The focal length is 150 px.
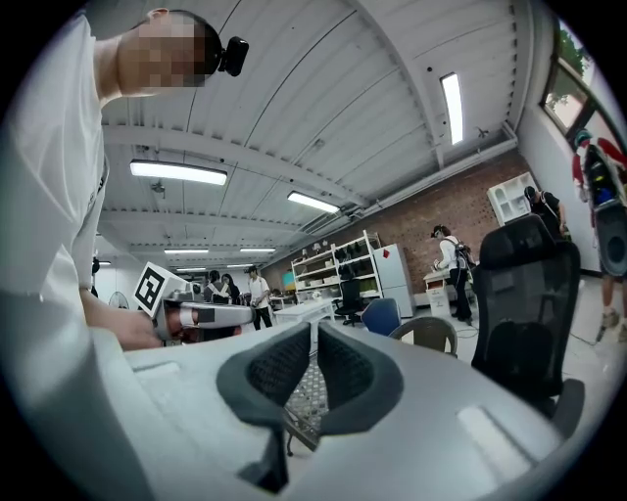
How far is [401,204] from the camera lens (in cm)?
315.2

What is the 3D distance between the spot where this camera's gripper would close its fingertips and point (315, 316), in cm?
234.6

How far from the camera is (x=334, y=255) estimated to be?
3.793 m

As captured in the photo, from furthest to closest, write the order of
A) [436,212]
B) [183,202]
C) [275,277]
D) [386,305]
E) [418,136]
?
[275,277], [436,212], [183,202], [418,136], [386,305]

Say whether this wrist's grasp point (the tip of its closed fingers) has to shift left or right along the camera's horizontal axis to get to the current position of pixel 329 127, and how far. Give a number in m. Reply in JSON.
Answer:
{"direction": "right", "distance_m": 0.196}

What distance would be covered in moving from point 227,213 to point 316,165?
2181 mm

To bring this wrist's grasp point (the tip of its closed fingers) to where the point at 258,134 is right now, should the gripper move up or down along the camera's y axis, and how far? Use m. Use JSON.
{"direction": "up", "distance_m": 1.448}

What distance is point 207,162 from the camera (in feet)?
5.233

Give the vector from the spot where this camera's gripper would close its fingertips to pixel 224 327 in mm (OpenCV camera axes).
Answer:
(-115, 54, 61)

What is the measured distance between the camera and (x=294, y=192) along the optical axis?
7.408ft

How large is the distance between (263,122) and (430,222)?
349.3 cm

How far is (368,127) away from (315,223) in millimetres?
2710

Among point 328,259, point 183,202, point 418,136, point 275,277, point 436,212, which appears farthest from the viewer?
point 275,277

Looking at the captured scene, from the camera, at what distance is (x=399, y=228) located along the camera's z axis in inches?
126.38

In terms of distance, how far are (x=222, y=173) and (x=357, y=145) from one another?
1.904 metres

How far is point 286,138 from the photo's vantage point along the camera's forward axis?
5.291 ft

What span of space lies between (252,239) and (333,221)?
2.718 meters

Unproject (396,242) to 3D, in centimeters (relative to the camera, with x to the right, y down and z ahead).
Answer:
(196.1, -16.0, 327.0)

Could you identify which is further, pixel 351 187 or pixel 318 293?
pixel 351 187

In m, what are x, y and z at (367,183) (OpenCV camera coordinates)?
(1.158, -1.430, 2.950)

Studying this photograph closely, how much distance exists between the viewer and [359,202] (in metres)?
3.321

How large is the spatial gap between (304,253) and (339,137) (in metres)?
3.563

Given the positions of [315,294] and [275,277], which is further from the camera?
[275,277]

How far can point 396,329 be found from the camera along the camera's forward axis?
1.007m

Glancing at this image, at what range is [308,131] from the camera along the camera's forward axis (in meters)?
1.573

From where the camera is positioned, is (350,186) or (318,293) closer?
(318,293)

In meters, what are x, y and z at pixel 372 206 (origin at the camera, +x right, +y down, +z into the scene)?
(1.382, -1.000, 3.297)
